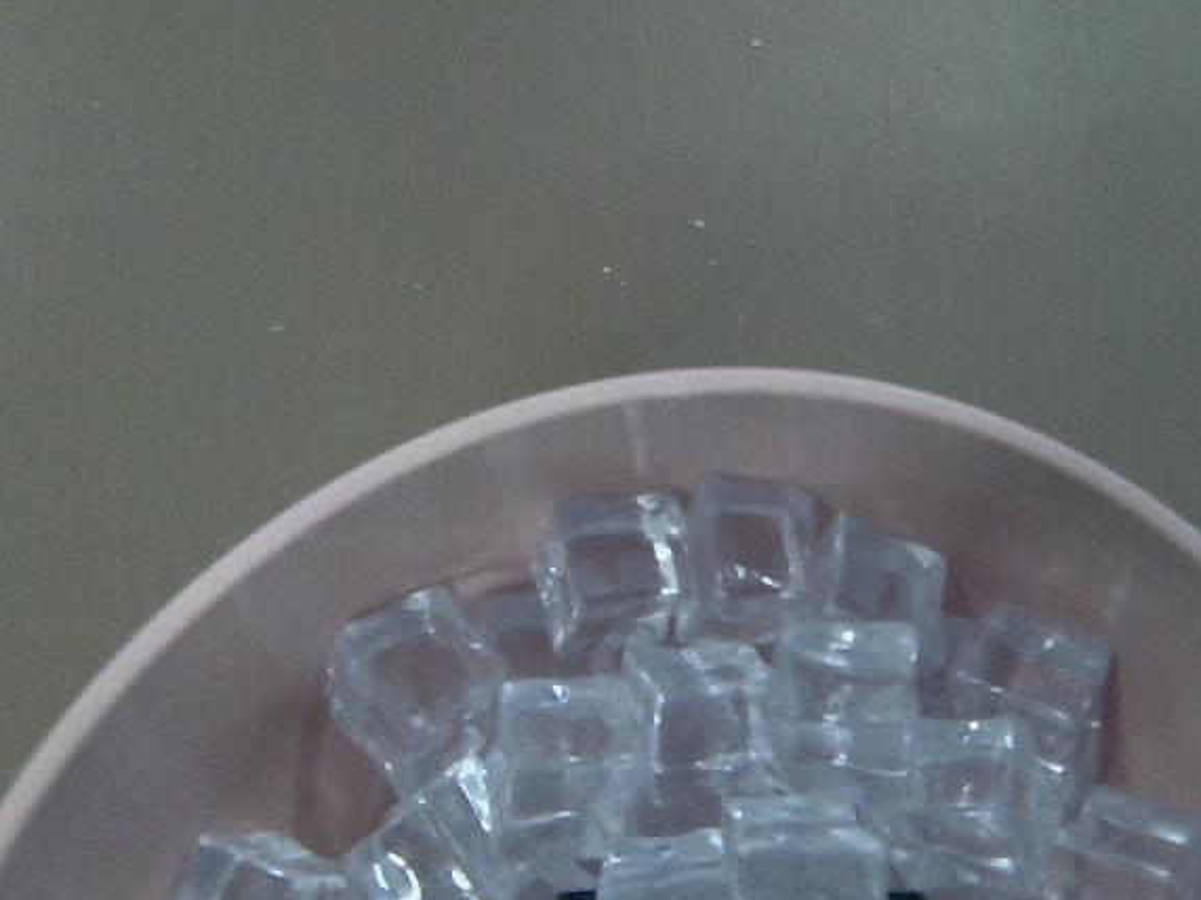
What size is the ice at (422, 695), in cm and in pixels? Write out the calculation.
Actual size ≈ 2.7 cm
Edge pixels: (363, 619), (467, 752)
Apparent size = √((467 − 363)² + (752 − 619)²) = 169 px
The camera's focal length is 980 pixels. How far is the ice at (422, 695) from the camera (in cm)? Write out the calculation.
Depth = focal length × actual size / apparent size = 980 × 2.7 / 169 = 15.7 cm
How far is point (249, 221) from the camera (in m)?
0.222
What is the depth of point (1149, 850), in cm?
15.8
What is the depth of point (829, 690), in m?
0.154
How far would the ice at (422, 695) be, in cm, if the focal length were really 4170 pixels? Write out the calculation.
Depth = focal length × actual size / apparent size = 4170 × 2.7 / 169 = 66.6 cm
